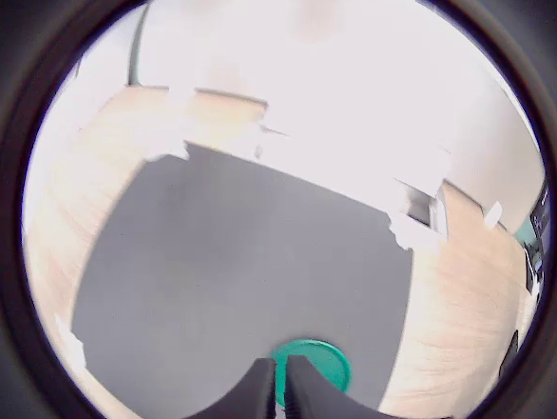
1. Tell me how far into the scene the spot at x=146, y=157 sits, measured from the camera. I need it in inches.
The spot at x=146, y=157 is at a depth of 13.4 in.
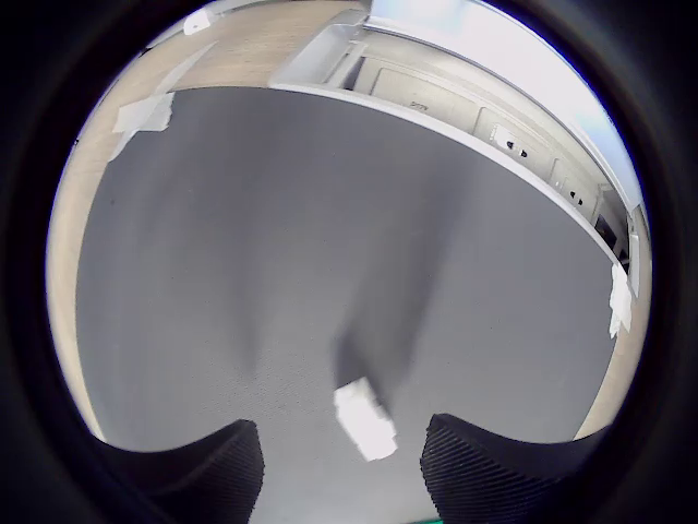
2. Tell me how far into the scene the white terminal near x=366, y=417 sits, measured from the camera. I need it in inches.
The white terminal near x=366, y=417 is at a depth of 3.3 in.
